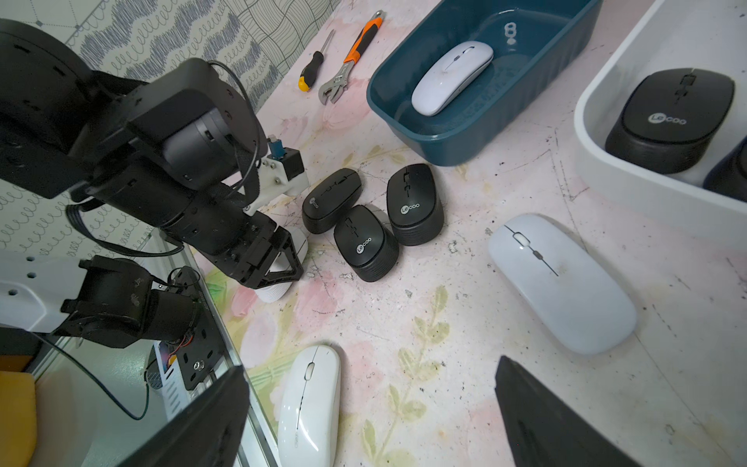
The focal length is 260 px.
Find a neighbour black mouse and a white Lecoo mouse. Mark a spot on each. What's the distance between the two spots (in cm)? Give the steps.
Neighbour black mouse: at (335, 193), depth ≈ 34.2 cm
White Lecoo mouse: at (468, 59), depth ≈ 32.2 cm
Gap across the image ≈ 22.4 cm
Depth gap = 34.2 − 32.2 = 2.0 cm
Straight-line distance = √(gap across the image² + depth gap²) = √(22.4² + 2.0²) = 22.5 cm
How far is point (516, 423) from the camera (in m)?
0.083
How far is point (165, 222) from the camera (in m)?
0.217
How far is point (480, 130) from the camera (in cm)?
25.8
